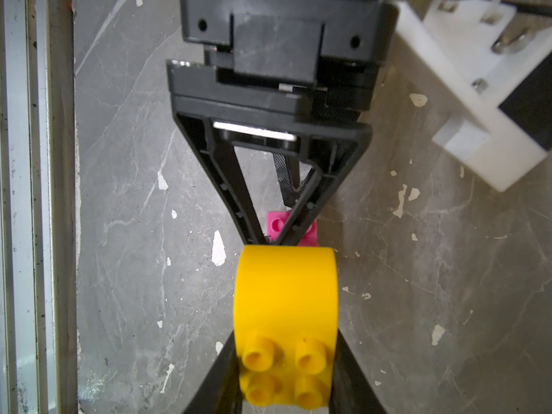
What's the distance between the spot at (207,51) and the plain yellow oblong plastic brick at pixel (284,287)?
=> 3.0 inches
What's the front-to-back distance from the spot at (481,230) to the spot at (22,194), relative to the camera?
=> 1.5 inches
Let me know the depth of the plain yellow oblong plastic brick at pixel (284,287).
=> 3.0 inches
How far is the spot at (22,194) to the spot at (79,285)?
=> 3.5 inches
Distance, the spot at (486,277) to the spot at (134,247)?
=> 11.1 inches
